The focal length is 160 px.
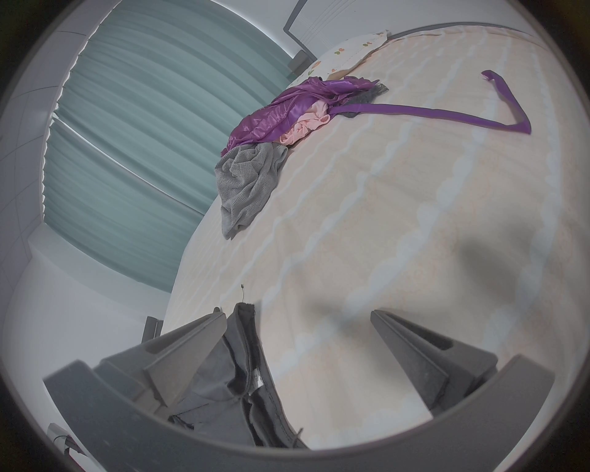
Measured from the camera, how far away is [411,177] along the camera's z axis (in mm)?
113

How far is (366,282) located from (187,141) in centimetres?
163.6

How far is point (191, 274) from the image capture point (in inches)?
22.99

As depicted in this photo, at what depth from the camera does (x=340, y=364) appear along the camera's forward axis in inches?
3.48

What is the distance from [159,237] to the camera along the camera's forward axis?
152.4cm

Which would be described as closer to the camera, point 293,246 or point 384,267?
point 384,267

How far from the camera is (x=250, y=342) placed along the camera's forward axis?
0.152m

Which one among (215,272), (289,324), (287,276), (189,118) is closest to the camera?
(289,324)

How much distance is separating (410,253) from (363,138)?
0.170 metres

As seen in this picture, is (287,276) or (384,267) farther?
(287,276)

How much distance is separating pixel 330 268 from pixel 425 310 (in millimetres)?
79

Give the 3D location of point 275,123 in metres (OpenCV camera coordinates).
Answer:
(-0.045, -0.264, 0.323)

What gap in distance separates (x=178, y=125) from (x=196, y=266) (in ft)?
4.215

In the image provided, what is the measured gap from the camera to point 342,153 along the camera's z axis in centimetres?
20.1

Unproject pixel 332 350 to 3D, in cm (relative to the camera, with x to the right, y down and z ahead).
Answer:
(2.7, 8.2, 9.9)

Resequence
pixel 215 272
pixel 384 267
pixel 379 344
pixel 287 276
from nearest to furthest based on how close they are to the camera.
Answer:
1. pixel 379 344
2. pixel 384 267
3. pixel 287 276
4. pixel 215 272

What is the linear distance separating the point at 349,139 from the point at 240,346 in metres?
0.306

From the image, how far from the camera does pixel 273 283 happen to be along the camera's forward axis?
0.593ft

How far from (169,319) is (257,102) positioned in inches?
65.78

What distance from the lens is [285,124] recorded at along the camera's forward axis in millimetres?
330

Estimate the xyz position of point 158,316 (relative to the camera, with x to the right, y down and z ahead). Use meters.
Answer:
(-1.941, 1.146, 1.689)

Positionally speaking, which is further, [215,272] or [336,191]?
[215,272]

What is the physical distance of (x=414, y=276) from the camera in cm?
8.4
